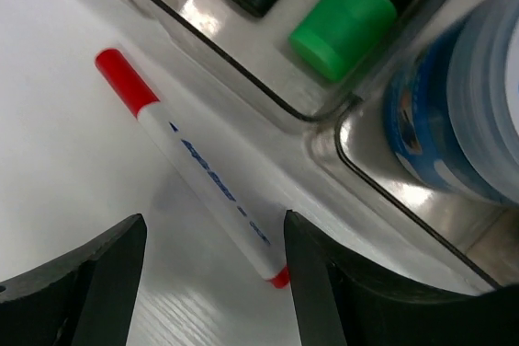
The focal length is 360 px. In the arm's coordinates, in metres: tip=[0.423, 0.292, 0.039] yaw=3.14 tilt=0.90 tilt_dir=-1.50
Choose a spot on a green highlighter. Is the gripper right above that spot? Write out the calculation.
Green highlighter: pixel (360, 7)
Spot straight below the gripper: (216, 219)
Error right in the picture ≈ 0.056 m
Error up in the picture ≈ 0.078 m
Picture right, in the arm's axes = (cos(yaw), sin(yaw)) = (cos(3.14), sin(3.14)) = (-1.000, 0.002)
Picture up, in the arm's axes = (-sin(yaw), cos(yaw)) = (-0.002, -1.000)
Move = error right × picture right + error up × picture up = 0.056 × (-1.000, 0.002) + 0.078 × (-0.002, -1.000) = (-0.056, -0.078) m
Target = tip + move = (0.423, 0.292) + (-0.056, -0.078) = (0.367, 0.214) m
Length of the move = √((-0.056)² + (-0.078)²) = 0.096 m
Lined up (within 0.02 m)? 0.096 ≥ 0.02, so no
